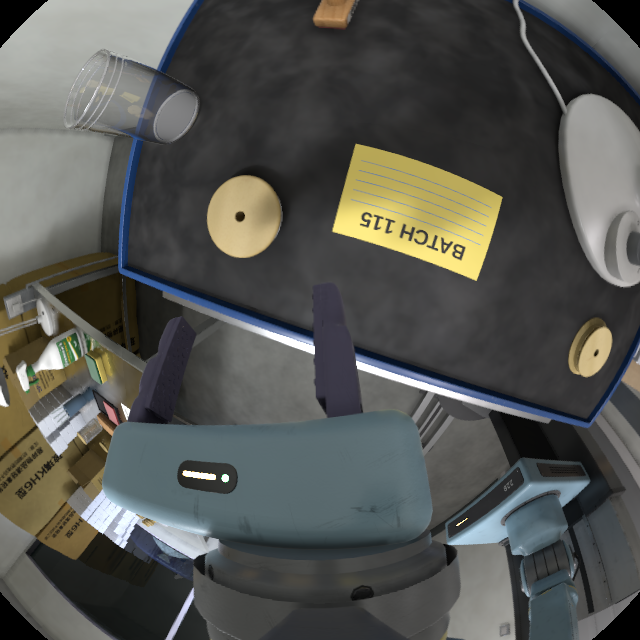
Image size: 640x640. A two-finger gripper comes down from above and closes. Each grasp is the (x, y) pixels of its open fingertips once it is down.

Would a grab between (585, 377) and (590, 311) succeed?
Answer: Yes

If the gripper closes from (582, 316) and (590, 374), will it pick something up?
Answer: Yes

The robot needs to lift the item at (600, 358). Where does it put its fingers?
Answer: [[568, 379], [605, 311]]

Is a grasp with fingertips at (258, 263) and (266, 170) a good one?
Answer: Yes

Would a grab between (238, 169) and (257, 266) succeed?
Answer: Yes

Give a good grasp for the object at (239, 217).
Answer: [[245, 266], [252, 166]]

